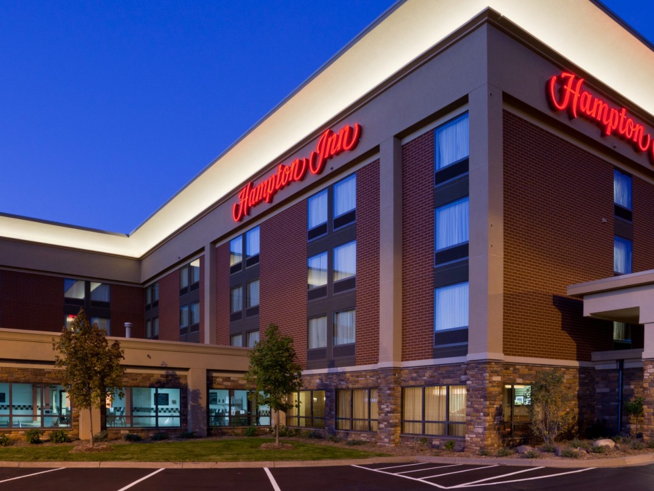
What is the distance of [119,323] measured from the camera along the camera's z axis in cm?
5558

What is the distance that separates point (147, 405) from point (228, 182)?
1632 centimetres

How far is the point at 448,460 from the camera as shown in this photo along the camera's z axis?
21976 mm

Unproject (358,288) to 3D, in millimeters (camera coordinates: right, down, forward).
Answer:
(1376, 1893, 30058)

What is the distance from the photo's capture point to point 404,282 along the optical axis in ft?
90.9

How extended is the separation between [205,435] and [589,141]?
71.1ft

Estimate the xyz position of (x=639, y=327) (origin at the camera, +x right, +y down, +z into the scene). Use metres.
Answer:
(13.67, 3.60, 30.23)

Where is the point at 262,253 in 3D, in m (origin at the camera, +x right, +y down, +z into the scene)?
(-3.65, 0.45, 38.12)

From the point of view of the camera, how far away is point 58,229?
174 ft

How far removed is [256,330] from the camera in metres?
38.2

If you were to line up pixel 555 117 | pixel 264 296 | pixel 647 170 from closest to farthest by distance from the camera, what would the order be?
1. pixel 555 117
2. pixel 647 170
3. pixel 264 296

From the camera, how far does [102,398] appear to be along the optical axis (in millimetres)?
25990

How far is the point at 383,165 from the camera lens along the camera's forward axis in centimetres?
2876

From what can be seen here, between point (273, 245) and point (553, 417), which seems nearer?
point (553, 417)

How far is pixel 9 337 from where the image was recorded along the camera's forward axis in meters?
28.1

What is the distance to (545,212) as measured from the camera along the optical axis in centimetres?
2656

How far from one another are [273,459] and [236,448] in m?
4.27

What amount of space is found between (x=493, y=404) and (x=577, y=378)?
5593mm

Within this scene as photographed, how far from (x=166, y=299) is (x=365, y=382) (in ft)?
87.7

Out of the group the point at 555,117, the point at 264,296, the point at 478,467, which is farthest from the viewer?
the point at 264,296

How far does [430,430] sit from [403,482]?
8559 millimetres

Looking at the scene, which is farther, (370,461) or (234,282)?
(234,282)

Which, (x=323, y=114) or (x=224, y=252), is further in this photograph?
(x=224, y=252)
